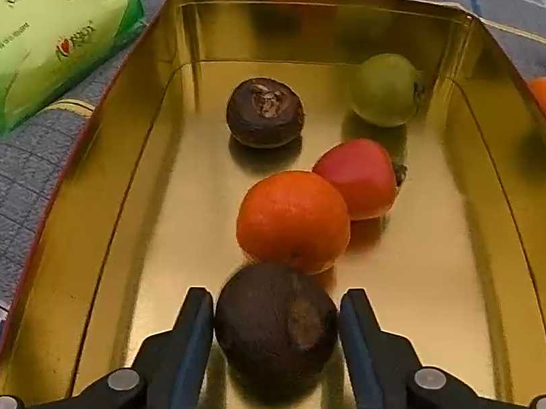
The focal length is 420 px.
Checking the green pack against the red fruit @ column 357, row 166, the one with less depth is the red fruit.
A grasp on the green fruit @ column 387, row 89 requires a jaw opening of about 3.5 centimetres.
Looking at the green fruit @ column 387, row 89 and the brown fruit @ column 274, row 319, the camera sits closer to the brown fruit.
